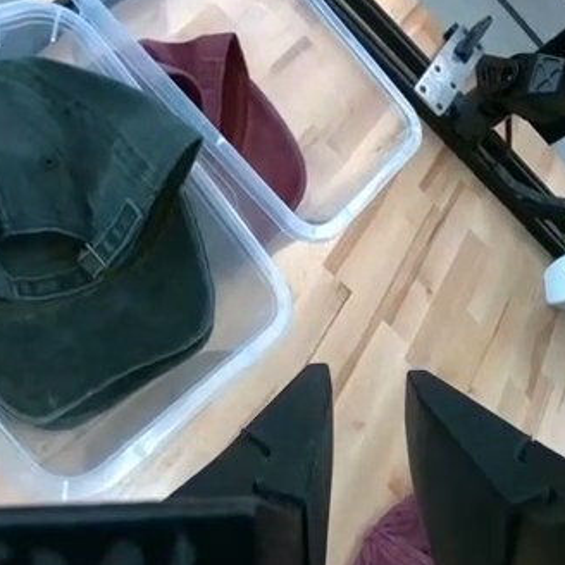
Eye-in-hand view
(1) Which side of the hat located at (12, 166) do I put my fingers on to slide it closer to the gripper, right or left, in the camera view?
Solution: left
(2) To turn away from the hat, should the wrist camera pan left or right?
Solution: right
